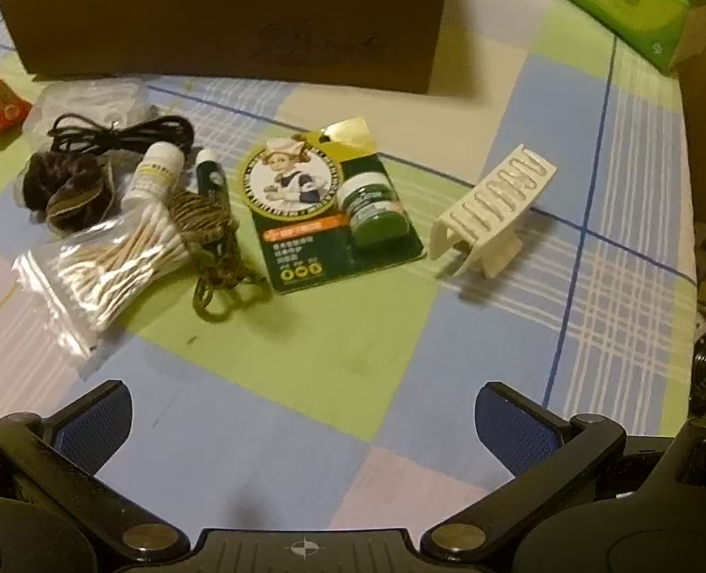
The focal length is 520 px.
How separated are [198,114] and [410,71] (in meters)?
0.15

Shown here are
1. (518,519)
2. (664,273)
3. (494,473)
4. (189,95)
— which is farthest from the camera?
(189,95)

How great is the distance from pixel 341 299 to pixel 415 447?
86 mm

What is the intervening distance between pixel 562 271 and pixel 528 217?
4.0cm

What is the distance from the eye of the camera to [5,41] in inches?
15.46

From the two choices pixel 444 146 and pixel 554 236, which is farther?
pixel 444 146

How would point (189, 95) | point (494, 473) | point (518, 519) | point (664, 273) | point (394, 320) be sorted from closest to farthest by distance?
1. point (518, 519)
2. point (494, 473)
3. point (394, 320)
4. point (664, 273)
5. point (189, 95)

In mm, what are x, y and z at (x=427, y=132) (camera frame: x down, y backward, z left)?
(-103, -340, -51)

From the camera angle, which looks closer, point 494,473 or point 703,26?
point 494,473

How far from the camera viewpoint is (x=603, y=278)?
0.955ft

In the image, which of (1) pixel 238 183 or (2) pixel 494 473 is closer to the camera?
(2) pixel 494 473

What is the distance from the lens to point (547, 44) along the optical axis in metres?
0.41

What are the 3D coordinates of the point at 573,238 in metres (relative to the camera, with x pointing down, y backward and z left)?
(-0.028, -0.304, -0.137)

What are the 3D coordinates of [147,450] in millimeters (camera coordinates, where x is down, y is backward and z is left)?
(79, -227, 96)

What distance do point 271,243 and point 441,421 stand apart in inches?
5.26

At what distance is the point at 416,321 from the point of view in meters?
0.27

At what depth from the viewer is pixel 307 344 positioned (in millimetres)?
261

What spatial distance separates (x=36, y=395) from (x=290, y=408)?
13.4 cm

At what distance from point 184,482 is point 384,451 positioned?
0.09 metres

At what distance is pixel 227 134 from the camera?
333mm

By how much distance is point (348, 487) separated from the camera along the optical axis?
0.23 metres

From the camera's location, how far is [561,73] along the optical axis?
38.5cm

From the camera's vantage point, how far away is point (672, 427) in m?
0.24
